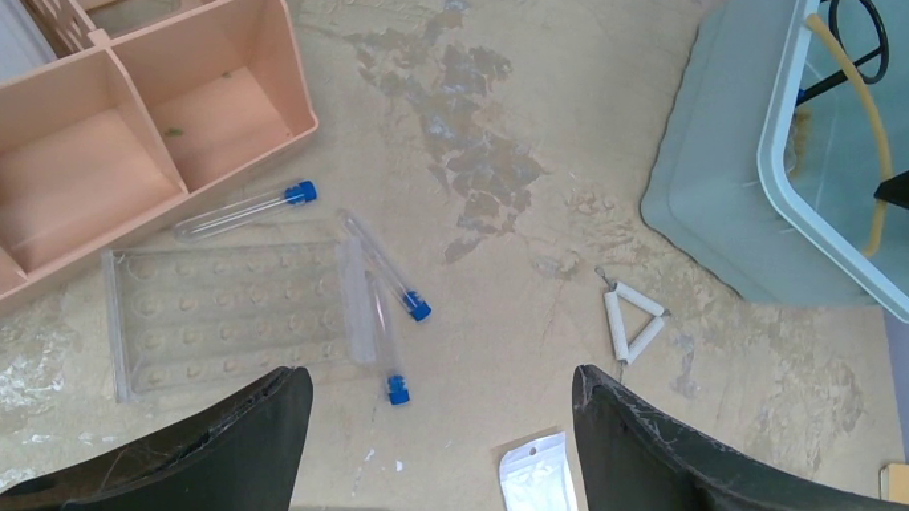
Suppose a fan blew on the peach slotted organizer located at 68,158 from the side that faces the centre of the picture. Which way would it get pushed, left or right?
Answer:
Left.
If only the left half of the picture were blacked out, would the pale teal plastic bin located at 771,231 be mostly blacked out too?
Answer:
No.
